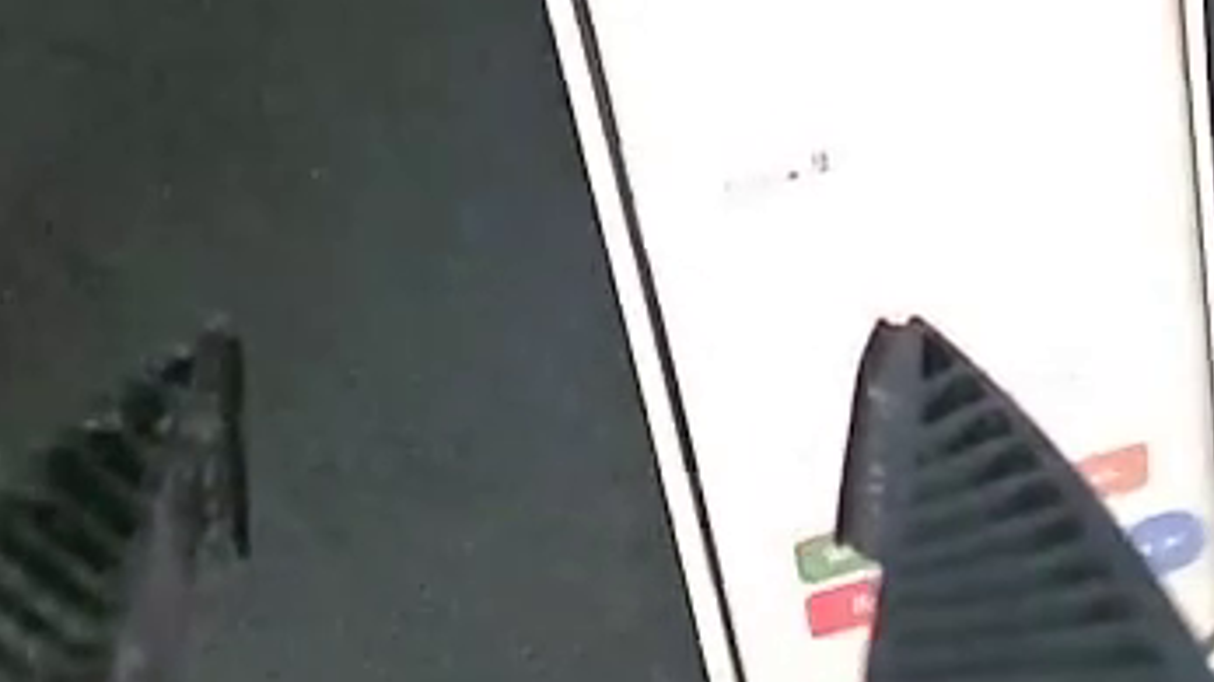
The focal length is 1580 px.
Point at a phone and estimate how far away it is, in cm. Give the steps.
Location: (897, 106)
Opposite edges: (588, 185), (1213, 142)
Apparent span = sqrt((1213 - 588)^2 + (185 - 142)^2) = 626 px
Physical span ≈ 7.5 cm
Distance = focal length * physical span / apparent span = 1580 * 7.5 / 626 = 18.9 cm
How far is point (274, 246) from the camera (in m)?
0.192
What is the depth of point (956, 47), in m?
0.184
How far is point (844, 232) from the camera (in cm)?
19.3
